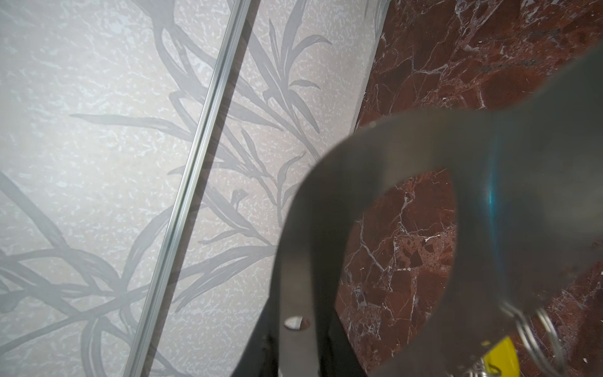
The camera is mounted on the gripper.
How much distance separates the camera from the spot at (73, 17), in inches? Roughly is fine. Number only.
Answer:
14
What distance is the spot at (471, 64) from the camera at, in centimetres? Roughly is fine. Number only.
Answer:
40
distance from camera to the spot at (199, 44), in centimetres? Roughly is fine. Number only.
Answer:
46
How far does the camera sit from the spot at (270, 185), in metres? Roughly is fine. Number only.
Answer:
0.57
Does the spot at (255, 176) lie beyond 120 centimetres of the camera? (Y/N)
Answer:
N
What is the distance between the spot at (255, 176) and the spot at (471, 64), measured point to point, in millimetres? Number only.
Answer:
502
